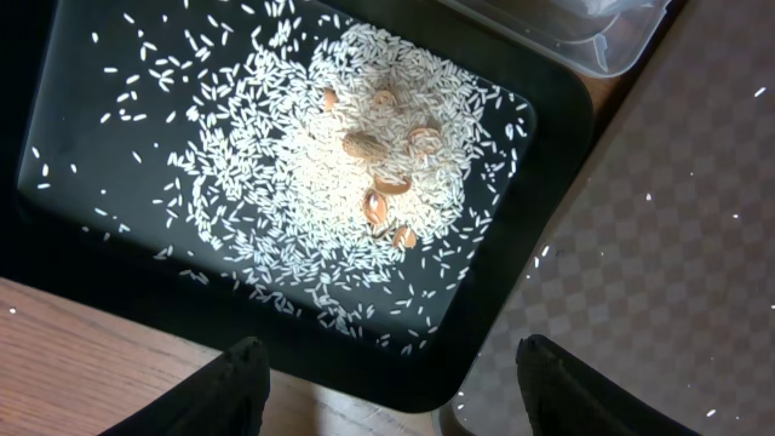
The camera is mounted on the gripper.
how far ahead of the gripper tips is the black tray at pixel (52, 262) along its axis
9.4 centimetres more.

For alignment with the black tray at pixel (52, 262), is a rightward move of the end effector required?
no

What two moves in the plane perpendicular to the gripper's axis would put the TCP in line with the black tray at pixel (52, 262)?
Move the gripper 16.8 centimetres left and 3.3 centimetres down.

